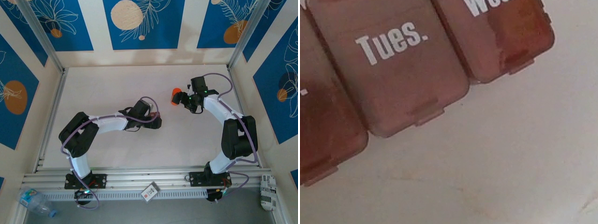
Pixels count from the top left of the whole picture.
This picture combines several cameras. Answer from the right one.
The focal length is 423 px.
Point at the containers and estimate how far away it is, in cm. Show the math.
Pixel: (362, 73)
Opposite edges: (336, 68), (440, 18)
Apparent span = √((440 - 336)² + (68 - 18)²) = 115 px
True span ≈ 2.8 cm
Depth = focal length · true span / apparent span = 423 · 2.8 / 115 = 10.3 cm
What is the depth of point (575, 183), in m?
0.14
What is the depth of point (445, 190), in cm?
12.5
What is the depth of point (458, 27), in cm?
10.6
